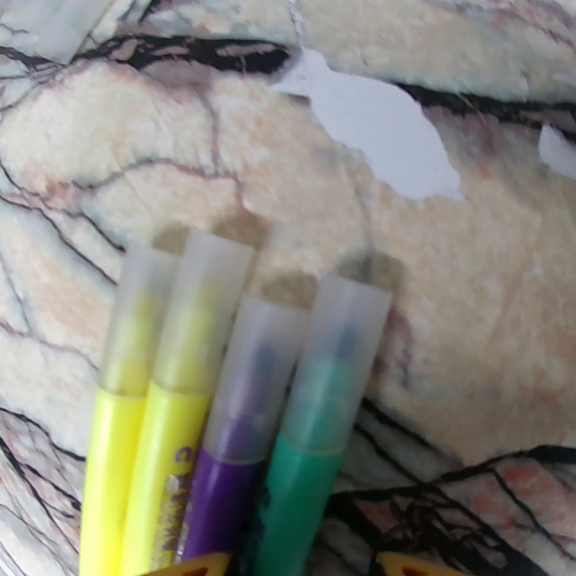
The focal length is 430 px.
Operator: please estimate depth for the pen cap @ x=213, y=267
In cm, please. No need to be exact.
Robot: 9cm.
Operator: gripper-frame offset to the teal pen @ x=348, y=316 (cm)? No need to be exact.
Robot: Right 1cm, up 5cm, forward 2cm.
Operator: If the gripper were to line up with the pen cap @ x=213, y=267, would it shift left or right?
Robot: Left.
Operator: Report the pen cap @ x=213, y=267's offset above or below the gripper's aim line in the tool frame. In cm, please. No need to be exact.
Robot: Up 6cm.
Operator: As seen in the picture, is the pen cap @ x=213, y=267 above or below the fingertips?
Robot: Above.
